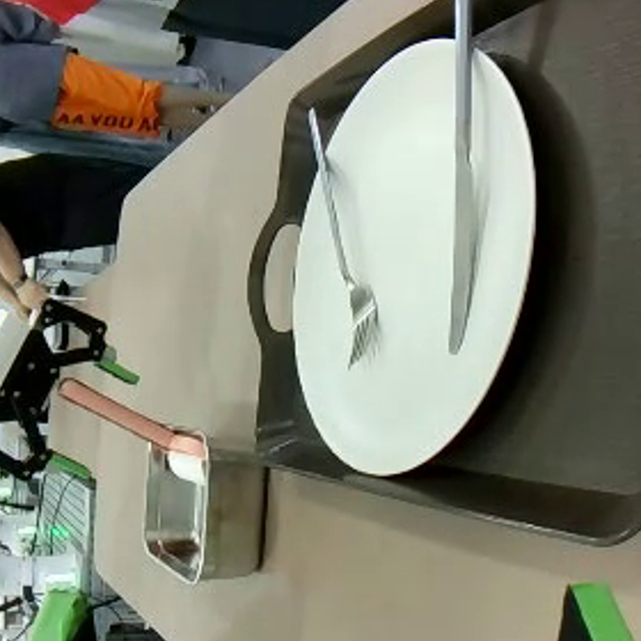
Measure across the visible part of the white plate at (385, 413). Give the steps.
Real span: about 24.0 cm
Edge pixels: (370, 473), (452, 62)
Span in the image = sqrt((452 - 370)^2 + (473 - 62)^2) = 419 px
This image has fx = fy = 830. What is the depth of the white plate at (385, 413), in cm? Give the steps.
Depth = focal length * real span / span in the image = 830 * 24.0 / 419 = 47.5 cm
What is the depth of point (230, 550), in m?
0.646
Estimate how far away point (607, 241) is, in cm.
36.1
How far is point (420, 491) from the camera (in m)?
0.449
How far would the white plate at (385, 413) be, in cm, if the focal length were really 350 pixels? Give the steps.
Depth = focal length * real span / span in the image = 350 * 24.0 / 419 = 20.0 cm
